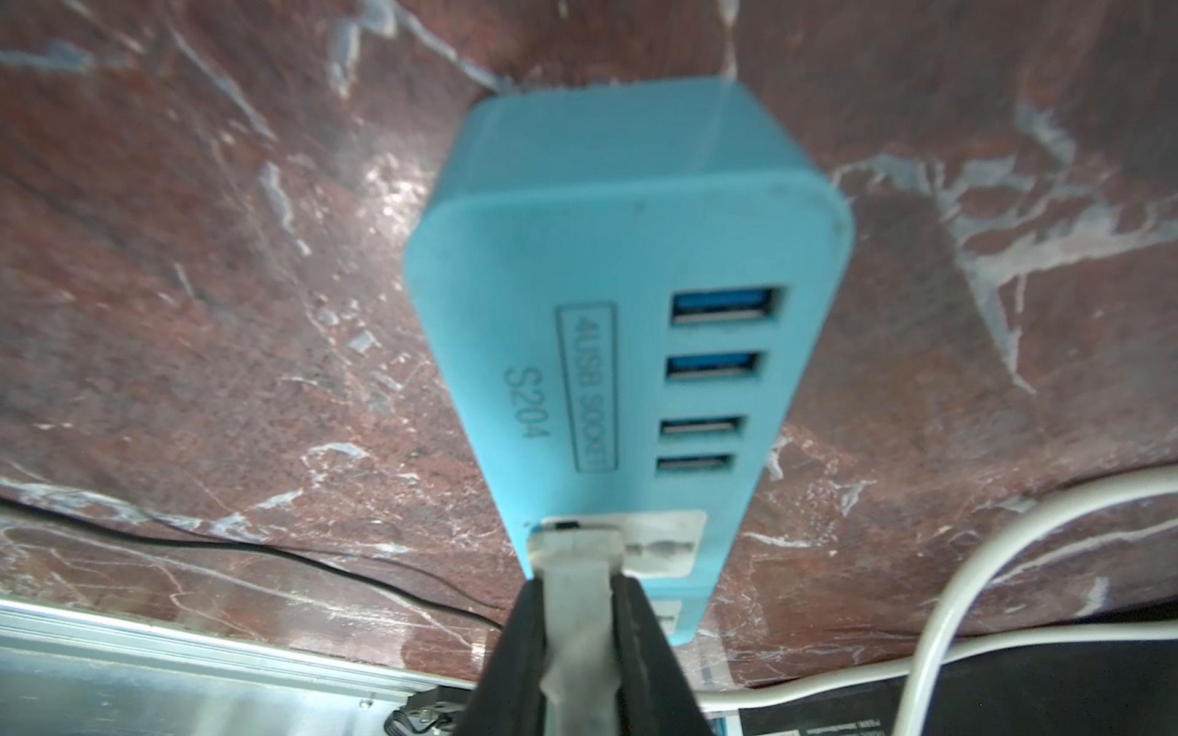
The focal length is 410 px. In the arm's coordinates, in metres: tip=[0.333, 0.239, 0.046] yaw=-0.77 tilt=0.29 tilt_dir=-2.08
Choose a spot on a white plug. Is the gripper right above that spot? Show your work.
White plug: pixel (578, 636)
Going straight down, the gripper lands at: (572, 454)
Error right in the picture ~ -0.001 m
Error up in the picture ~ 0.016 m, ignoring height (the point only appears below the landing spot because of the viewpoint)
Picture right, in the arm's axes = (cos(yaw), sin(yaw)) = (cos(-0.77), sin(-0.77)) = (0.718, -0.696)
Picture up, in the arm's axes = (-sin(yaw), cos(yaw)) = (0.696, 0.718)
Move = error right * picture right + error up * picture up = -0.001 * (0.718, -0.696) + 0.016 * (0.696, 0.718) = (0.010, 0.012) m
New position = tip + move = (0.333, 0.239) + (0.010, 0.012) = (0.343, 0.251) m
Length of the move = sqrt(0.010**2 + 0.012**2) = 0.016 m
Lined up (within 0.02 m)? 0.016 < 0.02, so yes
